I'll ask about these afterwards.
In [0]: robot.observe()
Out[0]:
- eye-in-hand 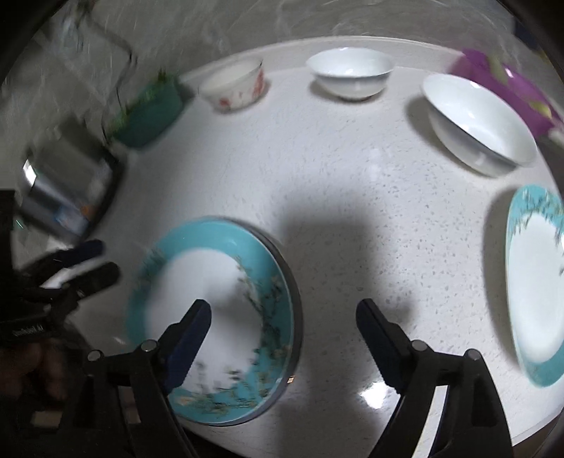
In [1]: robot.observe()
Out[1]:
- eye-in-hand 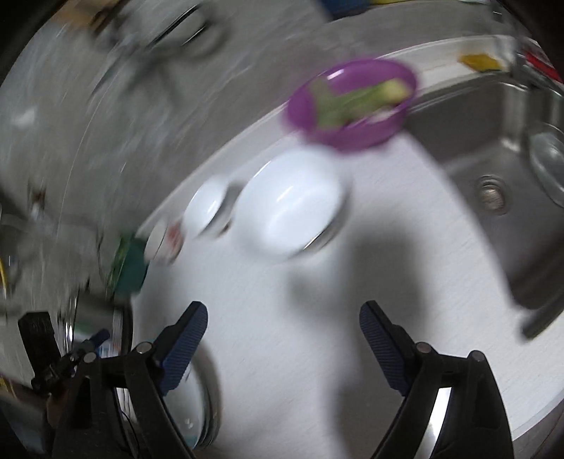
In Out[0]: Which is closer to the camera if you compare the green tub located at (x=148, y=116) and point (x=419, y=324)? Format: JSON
{"value": "point (x=419, y=324)"}
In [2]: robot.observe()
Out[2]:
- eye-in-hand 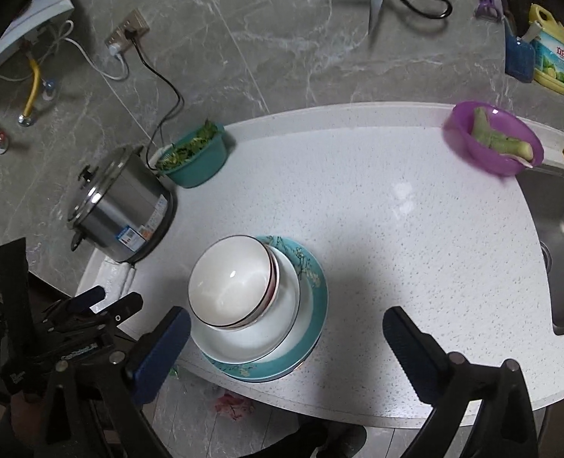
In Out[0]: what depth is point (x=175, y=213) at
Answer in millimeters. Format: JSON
{"value_mm": 259}
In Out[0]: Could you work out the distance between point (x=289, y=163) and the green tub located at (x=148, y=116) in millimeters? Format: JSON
{"value_mm": 321}
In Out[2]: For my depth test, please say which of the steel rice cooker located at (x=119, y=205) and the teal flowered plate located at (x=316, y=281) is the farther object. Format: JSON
{"value": "steel rice cooker"}
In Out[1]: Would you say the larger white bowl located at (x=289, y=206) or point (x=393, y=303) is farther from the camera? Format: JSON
{"value": "larger white bowl located at (x=289, y=206)"}
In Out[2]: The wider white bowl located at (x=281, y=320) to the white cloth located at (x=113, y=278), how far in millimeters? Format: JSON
{"value_mm": 490}
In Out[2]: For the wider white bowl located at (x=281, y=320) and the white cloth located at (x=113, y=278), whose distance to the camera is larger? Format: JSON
{"value": "white cloth"}
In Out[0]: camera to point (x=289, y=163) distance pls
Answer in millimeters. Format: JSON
{"value_mm": 230}
